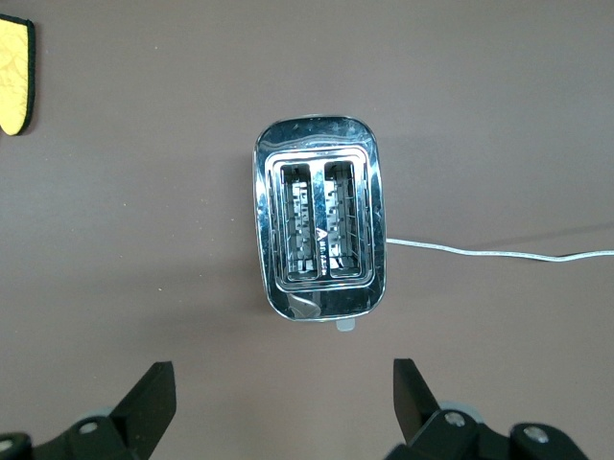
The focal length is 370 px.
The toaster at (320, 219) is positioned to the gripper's right.
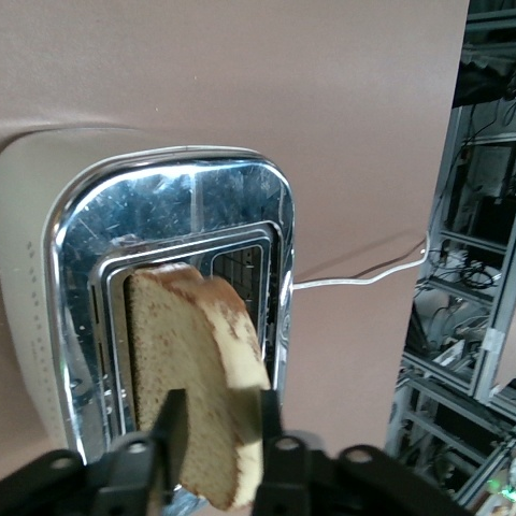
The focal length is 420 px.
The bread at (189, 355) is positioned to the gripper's left.
